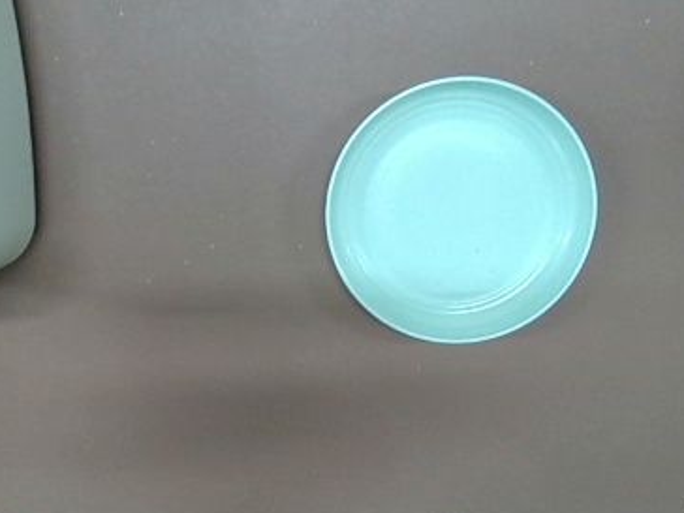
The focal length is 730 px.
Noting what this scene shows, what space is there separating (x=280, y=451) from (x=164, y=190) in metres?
0.237

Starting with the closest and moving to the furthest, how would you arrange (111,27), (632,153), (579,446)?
(111,27) < (632,153) < (579,446)

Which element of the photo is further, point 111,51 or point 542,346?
point 542,346

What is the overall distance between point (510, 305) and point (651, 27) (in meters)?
0.227

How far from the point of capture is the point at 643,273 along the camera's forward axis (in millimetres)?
591

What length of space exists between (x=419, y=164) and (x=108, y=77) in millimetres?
247

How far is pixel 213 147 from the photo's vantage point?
556mm

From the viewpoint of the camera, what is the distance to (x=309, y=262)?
22.73 inches

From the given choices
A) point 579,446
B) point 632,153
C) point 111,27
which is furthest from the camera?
point 579,446

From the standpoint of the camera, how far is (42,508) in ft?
1.992

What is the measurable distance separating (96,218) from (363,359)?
242mm

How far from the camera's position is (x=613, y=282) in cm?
59.2

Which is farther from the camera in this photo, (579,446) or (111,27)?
(579,446)

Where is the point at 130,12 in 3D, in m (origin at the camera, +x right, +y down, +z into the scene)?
(-0.159, -0.184, 0.534)

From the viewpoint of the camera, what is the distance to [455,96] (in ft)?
1.795

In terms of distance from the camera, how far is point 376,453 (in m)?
0.611

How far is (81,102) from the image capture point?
1.786 feet

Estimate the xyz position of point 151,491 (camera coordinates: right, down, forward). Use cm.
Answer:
(-16.4, 20.2, 60.9)

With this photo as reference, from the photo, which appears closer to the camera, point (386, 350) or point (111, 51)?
point (111, 51)

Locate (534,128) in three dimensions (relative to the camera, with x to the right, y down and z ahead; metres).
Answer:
(0.140, -0.094, 0.553)

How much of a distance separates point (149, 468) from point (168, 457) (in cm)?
2.0

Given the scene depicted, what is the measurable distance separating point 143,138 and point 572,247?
1.105ft

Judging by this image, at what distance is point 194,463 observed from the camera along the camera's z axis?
606 millimetres
